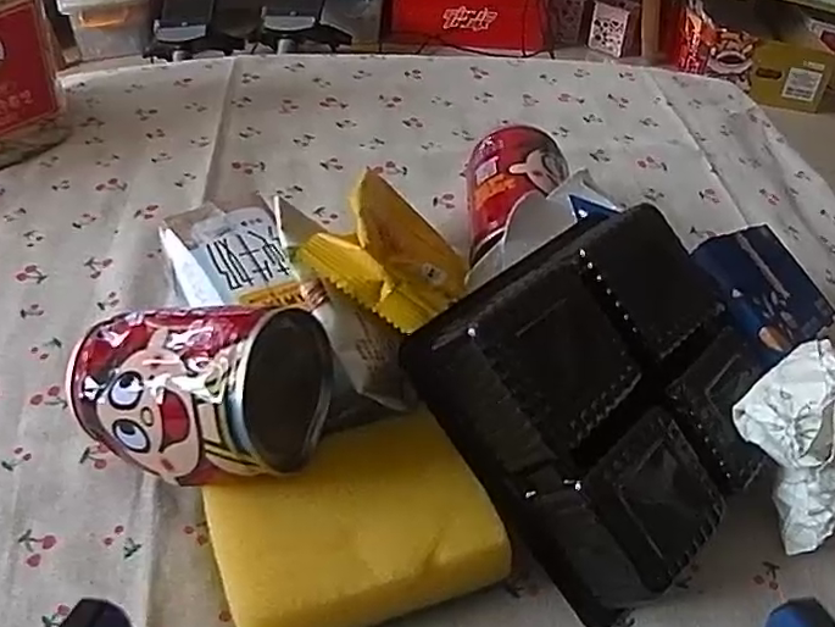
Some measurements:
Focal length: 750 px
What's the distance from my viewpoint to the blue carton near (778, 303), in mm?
287 millimetres.
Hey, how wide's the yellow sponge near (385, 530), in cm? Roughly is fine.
8 centimetres.
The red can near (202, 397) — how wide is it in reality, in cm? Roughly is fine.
5 centimetres.
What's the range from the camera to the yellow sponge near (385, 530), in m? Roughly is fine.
0.22 metres.
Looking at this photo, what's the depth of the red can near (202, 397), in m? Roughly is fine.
0.21 metres.
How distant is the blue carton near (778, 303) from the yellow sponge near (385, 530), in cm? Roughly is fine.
19 centimetres.
